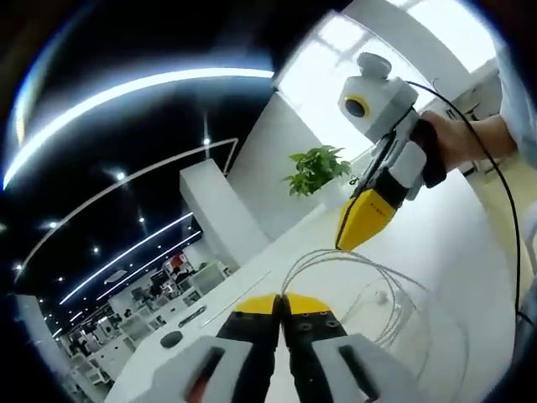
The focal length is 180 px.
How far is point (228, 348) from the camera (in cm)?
5.0
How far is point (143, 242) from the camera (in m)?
3.815
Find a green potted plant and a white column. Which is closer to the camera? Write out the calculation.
Green potted plant: at (320, 165), depth: about 88.1 cm
White column: at (233, 234), depth: about 283.2 cm
Compare the depths: 88.1 < 283.2
Closer: green potted plant
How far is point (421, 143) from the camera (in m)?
0.106
